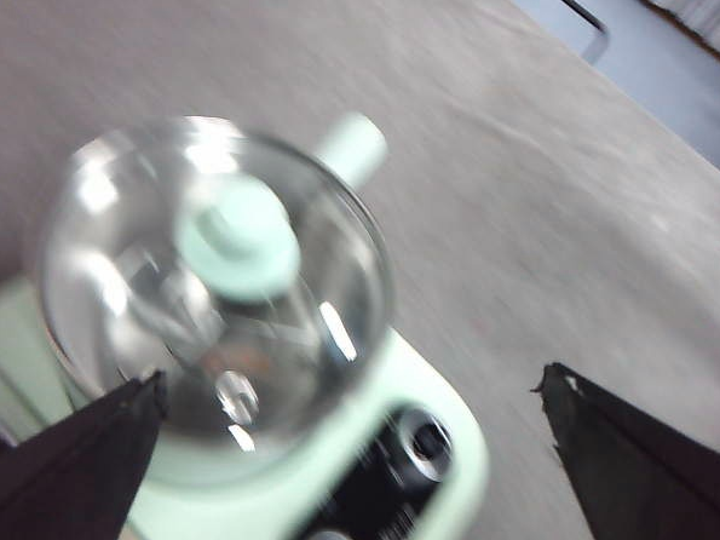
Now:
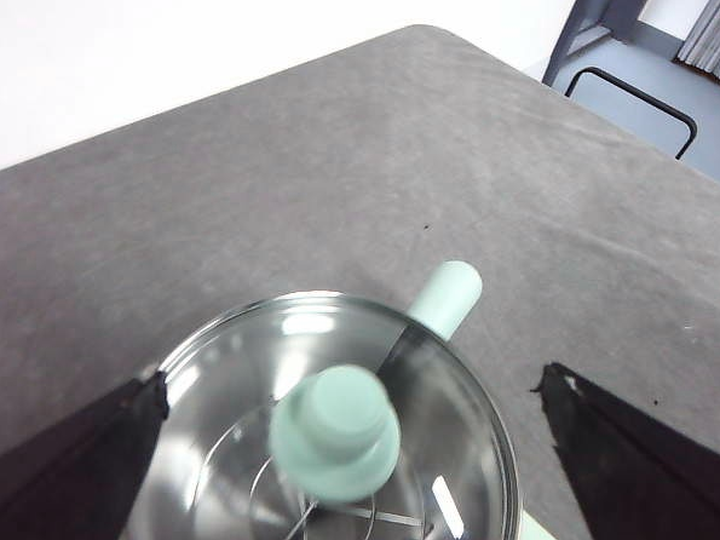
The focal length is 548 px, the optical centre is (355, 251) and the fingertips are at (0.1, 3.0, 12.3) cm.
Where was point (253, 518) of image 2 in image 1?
[164, 335]
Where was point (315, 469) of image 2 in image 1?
[219, 267]
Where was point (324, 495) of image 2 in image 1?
[227, 289]
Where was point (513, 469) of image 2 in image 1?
[391, 282]
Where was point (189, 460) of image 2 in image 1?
[103, 274]
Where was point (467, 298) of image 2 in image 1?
[371, 154]
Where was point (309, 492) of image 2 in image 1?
[214, 285]
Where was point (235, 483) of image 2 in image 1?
[146, 295]
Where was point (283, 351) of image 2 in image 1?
[190, 182]
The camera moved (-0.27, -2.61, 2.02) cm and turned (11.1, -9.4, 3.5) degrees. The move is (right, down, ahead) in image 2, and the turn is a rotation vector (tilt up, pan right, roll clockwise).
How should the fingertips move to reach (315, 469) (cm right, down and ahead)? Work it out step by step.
Same point in image 1: (219, 267)
Lens distortion: small
Corrected for the turn = (219, 267) rotated by (-11.1, 9.4, -3.5) degrees = (314, 379)
Disparity in y = 379 − 469 = -90 px
Pixels from centre = 379 − 251 = 128 px
Depth = (focal length × move down − pixels from centre × move ahead) ÷ disparity = (548 × (-2.61) − 128 × 2.02) ÷ (-90) = (-1430.28 − 258.56) ÷ (-90) = -1688.84 ÷ (-90) = 18.8 cm
Right of the camera = (x − centre x) × depth ÷ focal length = (315 − 355) × 18.8 ÷ 548 = -1.4 cm
Down from the camera = (y − centre y) × depth ÷ focal length = (469 − 251) × 18.8 ÷ 548 = 7.5 cm
From the fingertips = (right, down, depth) − fingertips = (-1.4, 7.5, 18.8) − (0.1, 3.0, 12.3) = (-1.5, 4.5, 6.5) cm
Between the fingers? no
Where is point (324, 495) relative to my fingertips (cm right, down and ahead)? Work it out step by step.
Same point in image 1: (227, 289)
Lens distortion: small
Corrected for the turn = (227, 289) rotated by (-11.1, 9.4, -3.5) degrees = (322, 402)
Disparity in y = 402 − 495 = -93 px
Pixels from centre = 402 − 251 = 151 px
Depth = (focal length × move down − pixels from centre × move ahead) ÷ disparity = (548 × (-2.61) − 151 × 2.02) ÷ (-93) = (-1430.28 − 305.02) ÷ (-93) = -1735.3 ÷ (-93) = 18.7 cm
Right of the camera = (x − centre x) × depth ÷ focal length = (324 − 355) × 18.7 ÷ 548 = -1.1 cm
Down from the camera = (y − centre y) × depth ÷ focal length = (495 − 251) × 18.7 ÷ 548 = 8.3 cm
From the fingertips = (right, down, depth) − fingertips = (-1.1, 8.3, 18.7) − (0.1, 3.0, 12.3) = (-1.2, 5.3, 6.4) cm
Between the fingers? no
